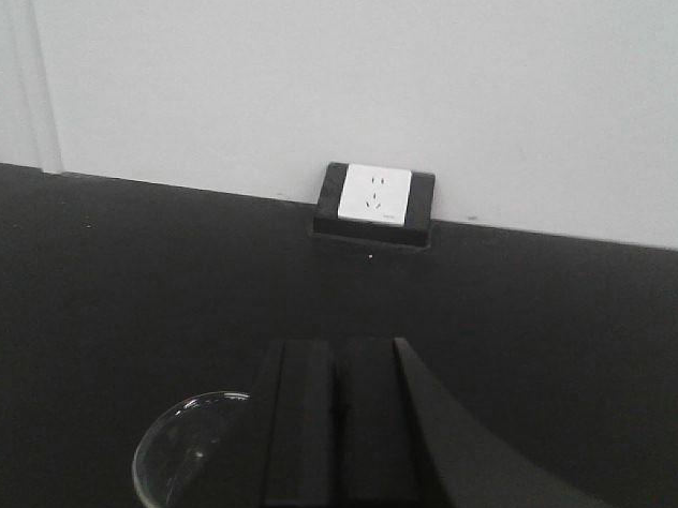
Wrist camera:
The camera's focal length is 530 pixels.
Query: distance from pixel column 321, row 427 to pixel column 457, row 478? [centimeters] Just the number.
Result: 2.5
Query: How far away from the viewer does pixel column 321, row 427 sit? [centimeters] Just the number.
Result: 8.6
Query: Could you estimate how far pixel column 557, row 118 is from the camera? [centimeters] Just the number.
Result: 64.4
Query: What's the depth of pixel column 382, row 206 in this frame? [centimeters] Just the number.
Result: 67.8
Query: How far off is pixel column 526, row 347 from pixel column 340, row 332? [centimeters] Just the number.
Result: 17.7
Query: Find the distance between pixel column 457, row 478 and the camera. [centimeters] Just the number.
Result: 7.0
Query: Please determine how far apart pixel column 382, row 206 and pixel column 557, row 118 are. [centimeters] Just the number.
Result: 23.9
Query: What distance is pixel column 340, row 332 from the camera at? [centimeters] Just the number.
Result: 51.6
